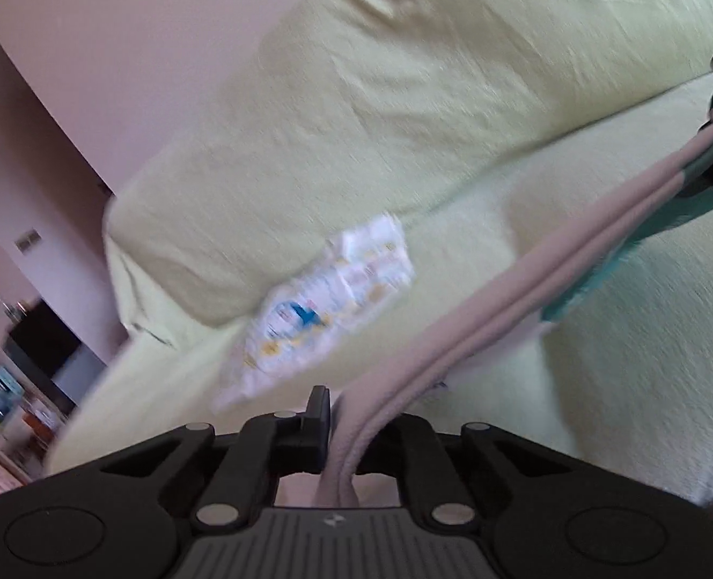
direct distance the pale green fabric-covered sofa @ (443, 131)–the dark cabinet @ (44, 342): 208.6cm
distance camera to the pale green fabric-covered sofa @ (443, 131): 61.5cm
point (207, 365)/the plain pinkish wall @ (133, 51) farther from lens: the plain pinkish wall @ (133, 51)
